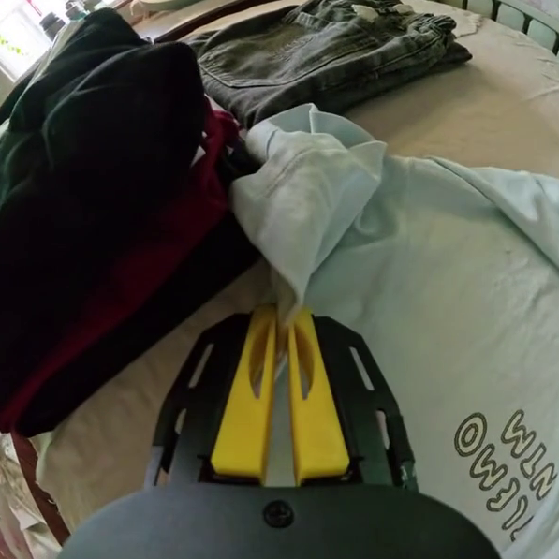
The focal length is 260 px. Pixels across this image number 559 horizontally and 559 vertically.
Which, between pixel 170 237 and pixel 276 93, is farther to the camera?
pixel 276 93

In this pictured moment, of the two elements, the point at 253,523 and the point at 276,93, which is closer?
the point at 253,523

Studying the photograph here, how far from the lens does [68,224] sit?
101 mm

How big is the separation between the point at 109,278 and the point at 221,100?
220mm

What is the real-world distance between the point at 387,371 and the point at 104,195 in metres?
0.20

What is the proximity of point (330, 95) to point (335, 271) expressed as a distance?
0.18 metres

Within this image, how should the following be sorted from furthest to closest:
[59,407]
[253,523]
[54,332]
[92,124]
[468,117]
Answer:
[468,117] → [59,407] → [54,332] → [92,124] → [253,523]

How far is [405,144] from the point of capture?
23.1 cm

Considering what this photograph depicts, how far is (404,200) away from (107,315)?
0.25 metres

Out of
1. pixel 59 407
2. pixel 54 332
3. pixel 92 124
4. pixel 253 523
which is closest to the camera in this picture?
pixel 253 523

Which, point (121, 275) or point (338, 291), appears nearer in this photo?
point (121, 275)

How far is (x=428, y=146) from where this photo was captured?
226 mm

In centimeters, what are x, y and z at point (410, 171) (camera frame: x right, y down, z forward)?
(11.6, -9.9, 21.0)

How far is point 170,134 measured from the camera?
0.10 metres

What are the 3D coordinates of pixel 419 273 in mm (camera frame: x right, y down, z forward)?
(107, -6, 185)

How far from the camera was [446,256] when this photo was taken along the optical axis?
7.30 inches

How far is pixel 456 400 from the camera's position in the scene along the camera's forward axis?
0.483 feet

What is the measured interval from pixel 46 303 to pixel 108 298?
1.70 inches

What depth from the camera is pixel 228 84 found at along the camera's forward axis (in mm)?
243

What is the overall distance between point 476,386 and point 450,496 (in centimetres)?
8.4

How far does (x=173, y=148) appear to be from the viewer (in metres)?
0.10

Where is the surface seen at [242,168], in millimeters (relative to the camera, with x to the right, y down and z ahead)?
(-25, -76, 172)

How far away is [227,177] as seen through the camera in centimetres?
16.4
